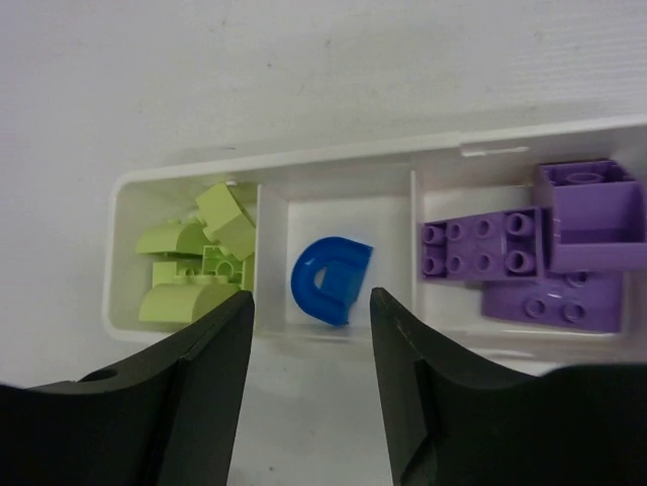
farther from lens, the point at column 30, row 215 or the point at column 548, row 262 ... The point at column 30, row 215
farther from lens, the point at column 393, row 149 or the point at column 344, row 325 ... The point at column 344, row 325
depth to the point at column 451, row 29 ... 23.9 centimetres
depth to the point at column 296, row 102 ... 27.1 centimetres
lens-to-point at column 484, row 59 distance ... 23.0 centimetres
